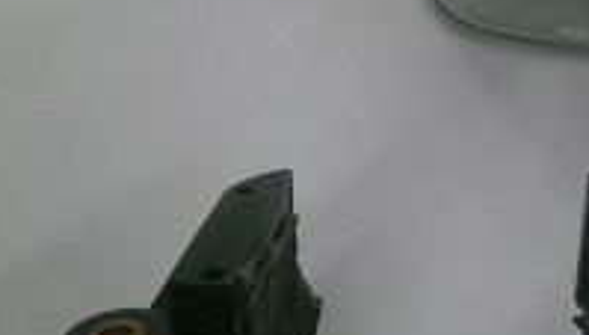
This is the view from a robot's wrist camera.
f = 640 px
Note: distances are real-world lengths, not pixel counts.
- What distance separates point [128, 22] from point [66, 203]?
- 5 cm
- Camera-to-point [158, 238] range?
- 14 cm
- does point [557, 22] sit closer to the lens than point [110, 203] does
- no
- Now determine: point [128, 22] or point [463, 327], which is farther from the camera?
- point [128, 22]
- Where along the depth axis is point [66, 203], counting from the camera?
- 14 cm
